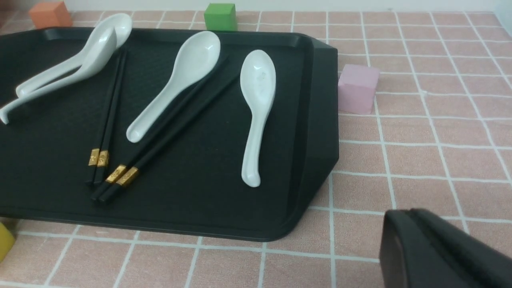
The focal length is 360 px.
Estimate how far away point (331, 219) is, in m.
0.284
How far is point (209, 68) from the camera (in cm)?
42.0
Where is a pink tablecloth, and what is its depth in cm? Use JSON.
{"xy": [420, 131], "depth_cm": 34.6}
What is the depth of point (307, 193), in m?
0.279
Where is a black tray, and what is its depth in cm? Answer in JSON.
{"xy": [320, 120], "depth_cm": 31.6}
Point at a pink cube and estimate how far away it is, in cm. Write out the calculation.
Location: (357, 94)
Edges: (351, 113), (361, 65)
Apparent span = √((361 - 351)² + (113 - 65)²) = 49 px
Actual span ≈ 4.8 cm
Depth = focal length × actual span / apparent span = 360 × 4.8 / 49 = 35.3 cm
